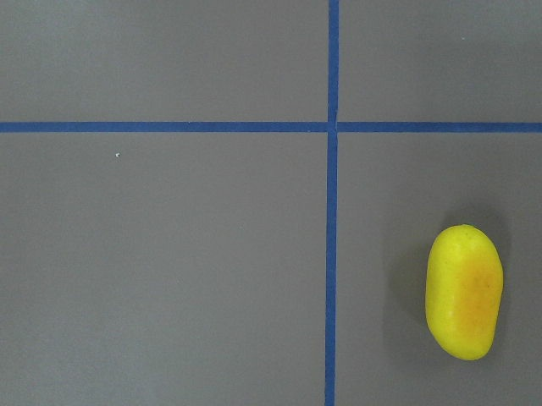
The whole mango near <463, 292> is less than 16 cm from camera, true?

no

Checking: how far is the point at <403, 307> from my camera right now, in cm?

Roughly 38.4 cm from the viewpoint.

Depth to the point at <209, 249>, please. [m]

I'd say 0.379 m.

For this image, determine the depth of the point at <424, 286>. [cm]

Roughly 38.3 cm from the viewpoint.

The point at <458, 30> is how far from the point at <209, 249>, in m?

The distance is about 0.314 m.

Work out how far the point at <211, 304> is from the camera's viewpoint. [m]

It's 0.382 m away.

